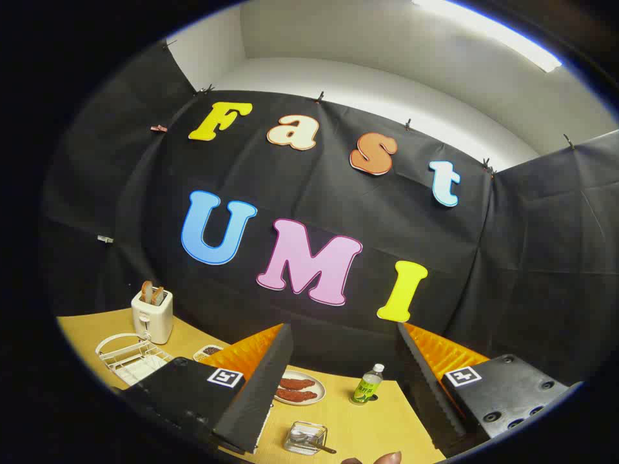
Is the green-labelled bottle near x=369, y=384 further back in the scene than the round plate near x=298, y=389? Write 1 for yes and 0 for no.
0
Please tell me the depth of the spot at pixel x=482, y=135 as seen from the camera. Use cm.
About 101.9 cm.
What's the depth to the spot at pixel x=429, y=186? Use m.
About 0.844 m.
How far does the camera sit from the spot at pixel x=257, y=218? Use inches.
About 32.0 in.
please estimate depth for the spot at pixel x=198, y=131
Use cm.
About 89.7 cm.
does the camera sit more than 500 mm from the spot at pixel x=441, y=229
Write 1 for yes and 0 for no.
1
